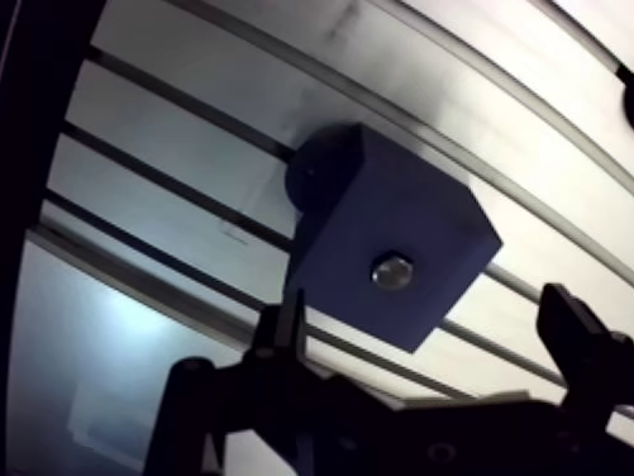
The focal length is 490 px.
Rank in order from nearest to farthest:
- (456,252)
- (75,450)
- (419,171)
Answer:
(456,252)
(419,171)
(75,450)

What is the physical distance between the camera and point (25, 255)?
294 mm

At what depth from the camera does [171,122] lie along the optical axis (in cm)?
26.3

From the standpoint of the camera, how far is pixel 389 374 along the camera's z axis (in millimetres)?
341

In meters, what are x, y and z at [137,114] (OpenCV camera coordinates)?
(-0.104, -0.071, 0.262)

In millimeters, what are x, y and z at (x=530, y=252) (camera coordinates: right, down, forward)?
(136, 9, 288)

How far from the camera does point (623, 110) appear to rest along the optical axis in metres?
0.241

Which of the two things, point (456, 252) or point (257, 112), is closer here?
point (456, 252)

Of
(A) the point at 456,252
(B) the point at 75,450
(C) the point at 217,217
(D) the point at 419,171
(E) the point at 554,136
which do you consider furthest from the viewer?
(B) the point at 75,450

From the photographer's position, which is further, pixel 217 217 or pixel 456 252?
pixel 217 217

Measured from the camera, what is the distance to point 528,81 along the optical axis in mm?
240

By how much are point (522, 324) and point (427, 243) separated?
5.99 inches

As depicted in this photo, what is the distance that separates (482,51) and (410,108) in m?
0.051

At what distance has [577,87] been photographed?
0.239 m

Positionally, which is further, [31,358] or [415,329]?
[31,358]

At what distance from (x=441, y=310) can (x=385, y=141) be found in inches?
3.56

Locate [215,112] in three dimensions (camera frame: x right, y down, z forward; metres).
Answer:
(-0.058, -0.071, 0.266)

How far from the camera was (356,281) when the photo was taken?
22.1cm

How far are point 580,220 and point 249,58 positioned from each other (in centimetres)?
22.2

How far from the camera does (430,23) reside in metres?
0.236

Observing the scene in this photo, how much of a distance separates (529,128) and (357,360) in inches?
7.63

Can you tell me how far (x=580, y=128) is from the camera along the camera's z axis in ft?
0.821

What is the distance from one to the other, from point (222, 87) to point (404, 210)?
12.3cm
